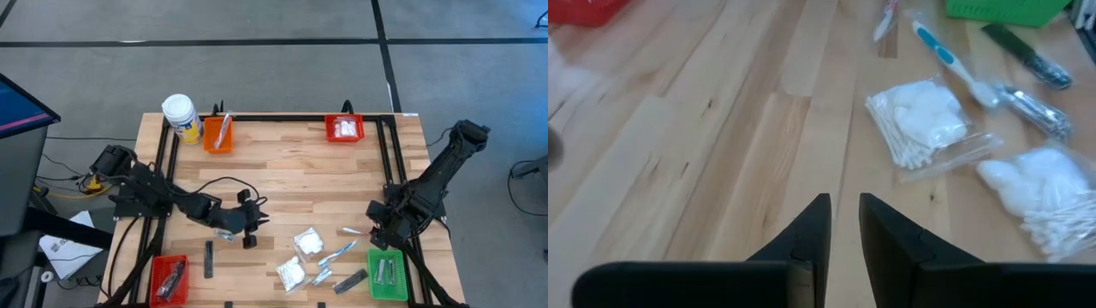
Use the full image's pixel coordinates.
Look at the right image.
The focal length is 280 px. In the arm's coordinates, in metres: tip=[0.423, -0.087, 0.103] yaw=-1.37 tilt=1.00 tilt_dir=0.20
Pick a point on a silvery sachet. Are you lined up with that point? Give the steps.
Silvery sachet: at (1035, 111)
Spot straight below the gripper: (838, 277)
Gap right in the picture ~ 0.202 m
Gap up in the picture ~ 0.150 m
Picture right, in the arm's axes = (cos(yaw), sin(yaw)) = (cos(-1.37), sin(-1.37)) = (0.199, -0.980)
Picture up, in the arm's axes = (-sin(yaw), cos(yaw)) = (0.980, 0.199)
Move = gap right * picture right + gap up * picture up = 0.202 * (0.199, -0.980) + 0.150 * (0.980, 0.199) = (0.187, -0.168) m
Target = tip + move = (0.423, -0.087) + (0.187, -0.168) = (0.610, -0.255) m
Distance to move = sqrt(0.187**2 + (-0.168)**2) = 0.251 m
Lined up (within 0.02 m)? 0.251 >= 0.02, so no
